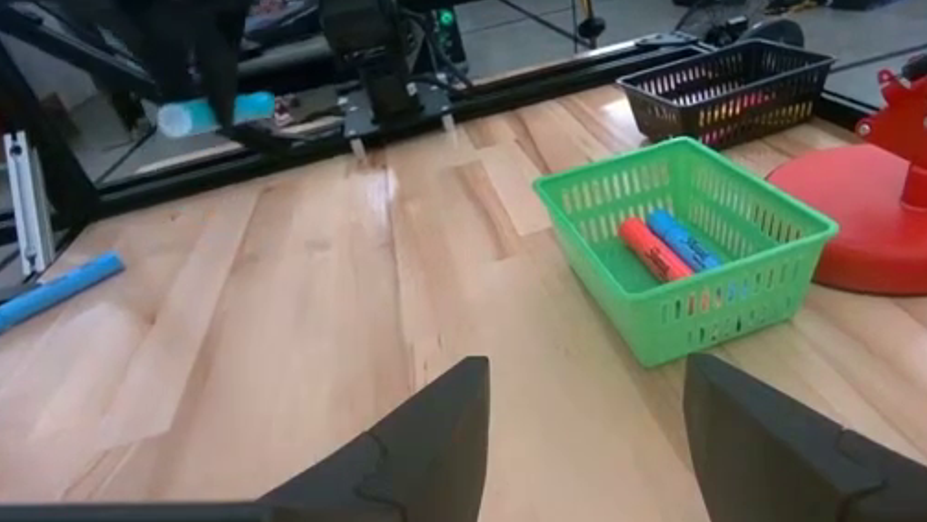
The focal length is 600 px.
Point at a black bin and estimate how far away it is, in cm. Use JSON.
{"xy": [727, 96], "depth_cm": 48.2}
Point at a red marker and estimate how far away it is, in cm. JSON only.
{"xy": [664, 264], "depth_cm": 35.0}
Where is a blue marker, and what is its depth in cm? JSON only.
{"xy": [664, 225], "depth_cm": 38.6}
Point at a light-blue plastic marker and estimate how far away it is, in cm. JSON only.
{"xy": [185, 117], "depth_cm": 34.6}
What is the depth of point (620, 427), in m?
0.278
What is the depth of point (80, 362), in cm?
41.9
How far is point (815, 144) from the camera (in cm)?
48.9
